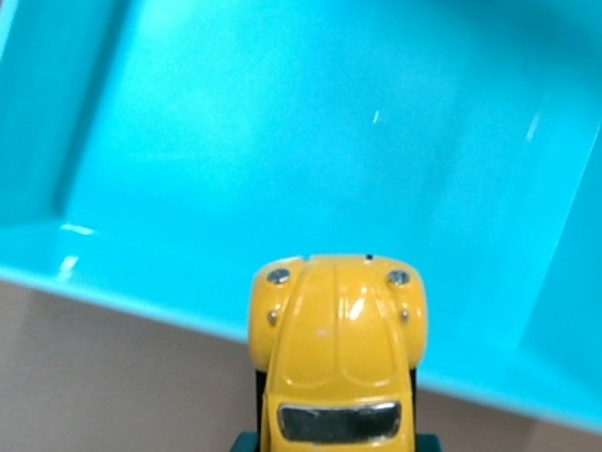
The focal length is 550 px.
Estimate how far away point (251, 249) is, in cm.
31.6
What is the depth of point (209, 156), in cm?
30.0
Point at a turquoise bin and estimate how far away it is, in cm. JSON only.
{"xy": [136, 299], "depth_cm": 21.0}
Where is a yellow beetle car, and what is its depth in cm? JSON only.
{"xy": [338, 420], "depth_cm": 12.9}
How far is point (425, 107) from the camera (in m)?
0.335
